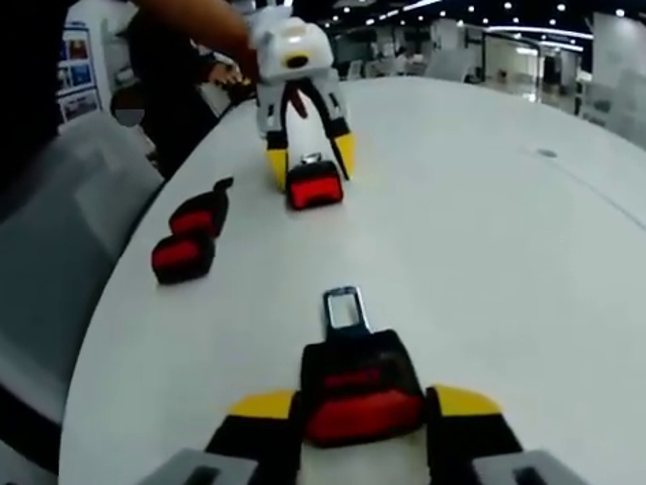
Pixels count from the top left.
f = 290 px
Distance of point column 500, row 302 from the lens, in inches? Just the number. 6.0
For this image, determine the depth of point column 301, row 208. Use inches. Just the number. 10.8
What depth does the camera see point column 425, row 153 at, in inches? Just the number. 14.4
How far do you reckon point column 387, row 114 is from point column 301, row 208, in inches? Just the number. 17.4
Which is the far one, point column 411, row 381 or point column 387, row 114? point column 387, row 114
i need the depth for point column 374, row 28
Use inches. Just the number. 187.1
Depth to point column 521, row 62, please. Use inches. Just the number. 151.2
